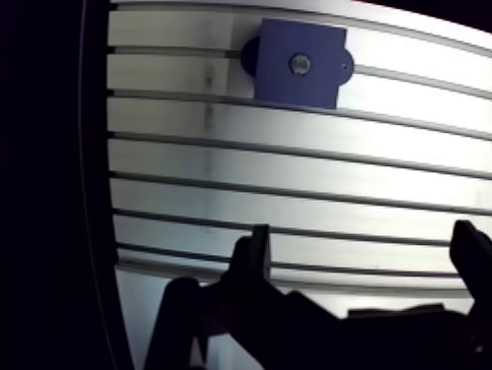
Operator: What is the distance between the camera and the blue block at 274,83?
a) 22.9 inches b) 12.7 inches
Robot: b) 12.7 inches
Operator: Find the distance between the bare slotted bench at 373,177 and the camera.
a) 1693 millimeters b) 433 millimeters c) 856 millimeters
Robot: b) 433 millimeters
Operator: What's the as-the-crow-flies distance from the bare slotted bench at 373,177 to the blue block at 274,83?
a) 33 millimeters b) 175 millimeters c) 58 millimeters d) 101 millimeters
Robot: b) 175 millimeters
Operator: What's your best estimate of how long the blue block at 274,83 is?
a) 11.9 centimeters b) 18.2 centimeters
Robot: a) 11.9 centimeters
